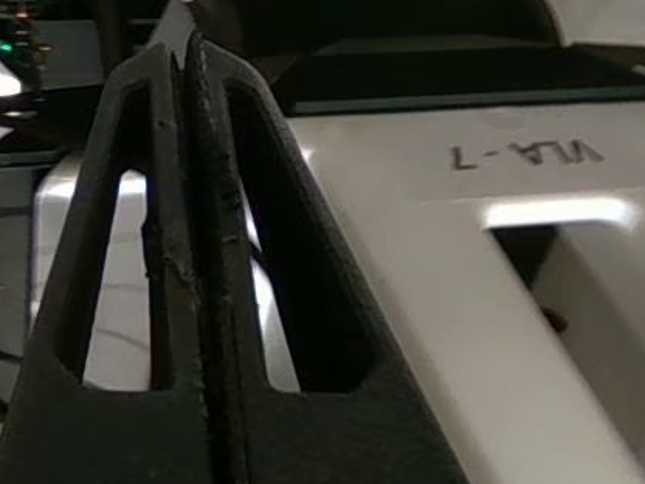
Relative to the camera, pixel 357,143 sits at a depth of 382 mm.
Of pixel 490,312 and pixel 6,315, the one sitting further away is pixel 6,315.
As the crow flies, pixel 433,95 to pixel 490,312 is 106 mm.
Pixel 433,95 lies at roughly 409 mm from the camera.
